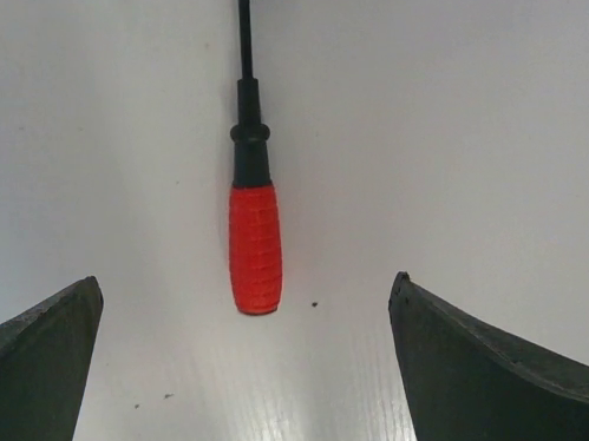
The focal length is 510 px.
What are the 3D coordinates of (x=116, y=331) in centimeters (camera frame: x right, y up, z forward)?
(-8.8, -5.5, 24.2)

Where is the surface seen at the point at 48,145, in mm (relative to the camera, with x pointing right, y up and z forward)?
(-107, 33, 212)

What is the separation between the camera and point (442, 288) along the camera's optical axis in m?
0.242

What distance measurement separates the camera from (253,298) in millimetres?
216

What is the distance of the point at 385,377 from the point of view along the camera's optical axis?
25.6 centimetres

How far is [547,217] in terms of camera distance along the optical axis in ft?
0.764

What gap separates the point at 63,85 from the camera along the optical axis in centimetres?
20.5

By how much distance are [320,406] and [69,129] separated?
180 millimetres

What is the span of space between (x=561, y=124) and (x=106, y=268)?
0.207 m

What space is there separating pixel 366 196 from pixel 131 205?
104mm

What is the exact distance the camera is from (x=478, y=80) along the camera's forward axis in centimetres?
21.3

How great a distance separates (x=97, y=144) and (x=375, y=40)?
0.405 ft

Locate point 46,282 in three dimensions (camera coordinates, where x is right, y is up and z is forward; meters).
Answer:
(-0.118, -0.029, 0.231)

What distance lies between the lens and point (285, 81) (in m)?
0.210

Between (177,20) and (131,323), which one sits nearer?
(177,20)

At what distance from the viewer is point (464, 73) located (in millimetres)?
212

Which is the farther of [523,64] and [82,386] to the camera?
[523,64]

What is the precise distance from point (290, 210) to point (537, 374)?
15.3 cm

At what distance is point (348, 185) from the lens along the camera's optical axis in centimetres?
22.4

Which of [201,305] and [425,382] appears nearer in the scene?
[425,382]

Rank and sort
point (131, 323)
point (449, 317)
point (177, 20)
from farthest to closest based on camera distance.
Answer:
1. point (131, 323)
2. point (177, 20)
3. point (449, 317)

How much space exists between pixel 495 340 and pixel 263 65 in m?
0.146

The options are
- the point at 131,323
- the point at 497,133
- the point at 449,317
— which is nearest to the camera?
the point at 449,317
